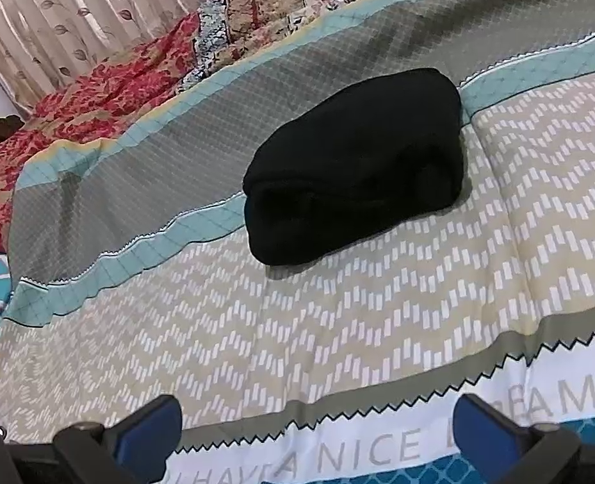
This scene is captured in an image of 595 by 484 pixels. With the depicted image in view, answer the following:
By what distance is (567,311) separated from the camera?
22.7 cm

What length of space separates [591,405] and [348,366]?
159 millimetres

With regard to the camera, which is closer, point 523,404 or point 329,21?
point 523,404

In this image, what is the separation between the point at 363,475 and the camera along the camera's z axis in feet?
0.77

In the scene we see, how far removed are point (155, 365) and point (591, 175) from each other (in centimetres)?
40.7

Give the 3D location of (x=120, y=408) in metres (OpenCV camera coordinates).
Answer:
(-0.167, 0.151, 0.405)

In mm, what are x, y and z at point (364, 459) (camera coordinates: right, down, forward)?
(36, 119, 241)

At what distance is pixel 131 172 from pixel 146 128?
0.10 m

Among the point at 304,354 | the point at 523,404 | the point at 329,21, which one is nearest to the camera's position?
the point at 523,404

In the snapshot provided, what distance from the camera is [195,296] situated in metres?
0.49

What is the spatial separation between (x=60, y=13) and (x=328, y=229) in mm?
1433

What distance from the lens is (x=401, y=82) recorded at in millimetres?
446

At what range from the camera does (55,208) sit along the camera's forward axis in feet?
2.83

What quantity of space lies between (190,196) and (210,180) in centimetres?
3.9

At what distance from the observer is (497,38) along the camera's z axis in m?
0.53

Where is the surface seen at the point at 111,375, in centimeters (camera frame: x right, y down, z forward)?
(-19.7, 13.5, 46.1)

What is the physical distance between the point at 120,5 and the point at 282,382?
141.0cm

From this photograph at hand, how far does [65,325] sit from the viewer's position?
26.48 inches

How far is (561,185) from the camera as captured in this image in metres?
0.29

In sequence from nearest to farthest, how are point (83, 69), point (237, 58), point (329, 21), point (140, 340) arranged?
point (140, 340)
point (329, 21)
point (237, 58)
point (83, 69)

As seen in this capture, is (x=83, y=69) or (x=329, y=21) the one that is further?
(x=83, y=69)

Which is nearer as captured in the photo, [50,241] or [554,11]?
[554,11]

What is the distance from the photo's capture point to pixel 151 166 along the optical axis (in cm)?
80.0
